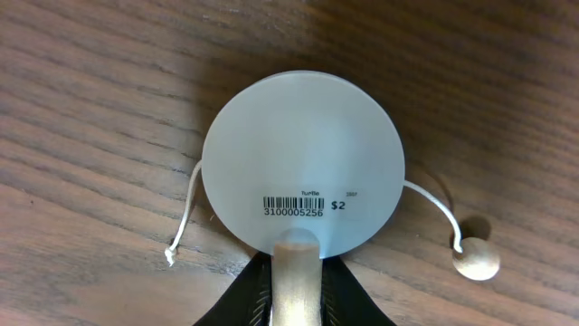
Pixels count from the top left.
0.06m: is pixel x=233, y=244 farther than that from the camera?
Yes
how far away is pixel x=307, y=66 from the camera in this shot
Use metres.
0.073m
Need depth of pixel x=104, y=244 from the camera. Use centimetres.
9.4cm
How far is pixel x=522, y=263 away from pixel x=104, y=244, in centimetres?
13.6cm
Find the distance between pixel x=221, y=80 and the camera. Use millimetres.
75mm
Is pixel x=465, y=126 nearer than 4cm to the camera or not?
No
